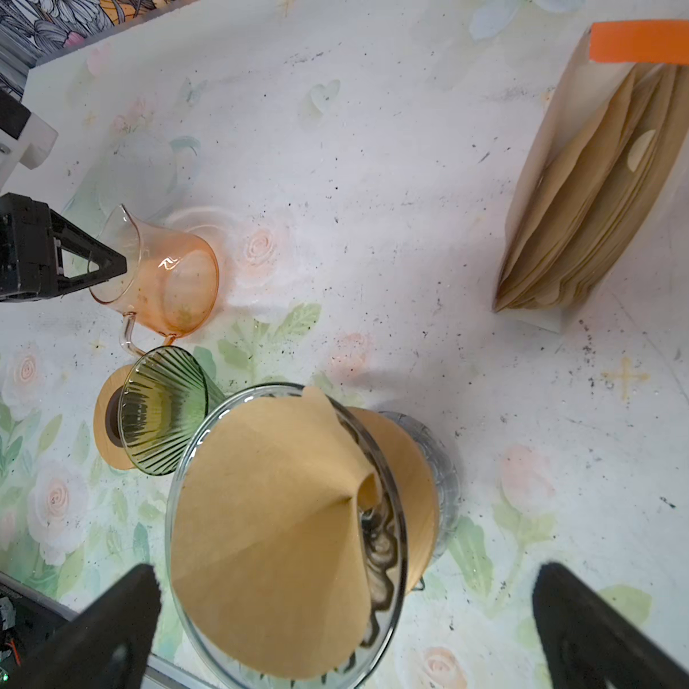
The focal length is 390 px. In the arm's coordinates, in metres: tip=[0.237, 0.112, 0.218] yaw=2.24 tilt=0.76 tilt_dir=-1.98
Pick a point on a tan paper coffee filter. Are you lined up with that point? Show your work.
Tan paper coffee filter: pixel (267, 568)
Going straight down, the gripper lands at: (388, 547)
Error right in the picture ≈ -0.068 m
Error up in the picture ≈ -0.021 m
Picture right, in the arm's axes = (cos(yaw), sin(yaw)) = (cos(2.24), sin(2.24)) = (-0.620, 0.784)
Picture up, in the arm's axes = (-sin(yaw), cos(yaw)) = (-0.784, -0.620)
Move = error right × picture right + error up × picture up = -0.068 × (-0.620, 0.784) + (-0.021) × (-0.784, -0.620) = (0.059, -0.040) m
Goal = tip + move = (0.237, 0.112) + (0.059, -0.040) = (0.296, 0.072) m
Distance to move = √(0.059² + (-0.040)²) = 0.071 m
Lined up (within 0.02 m)? 0.071 ≥ 0.02, so no
